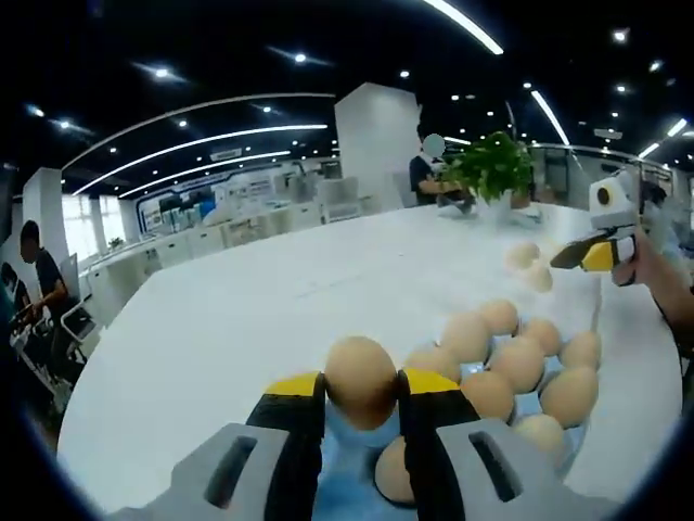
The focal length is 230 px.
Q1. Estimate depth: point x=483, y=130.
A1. 3644 mm

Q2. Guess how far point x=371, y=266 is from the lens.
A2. 456 mm

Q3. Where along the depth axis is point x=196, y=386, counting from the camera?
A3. 173 mm

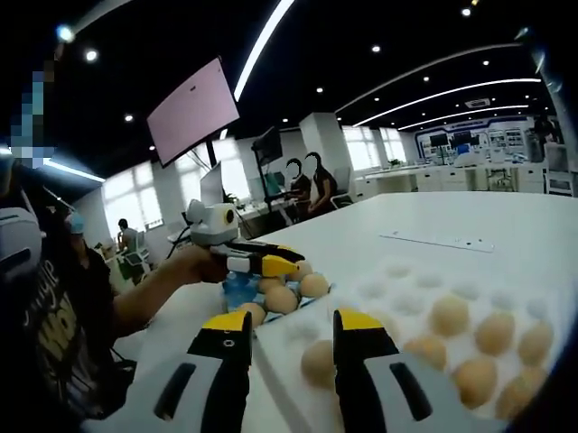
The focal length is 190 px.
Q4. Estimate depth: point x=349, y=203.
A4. 2351 mm

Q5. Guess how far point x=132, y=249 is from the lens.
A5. 2683 mm

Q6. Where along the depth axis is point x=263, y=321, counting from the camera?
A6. 198 mm

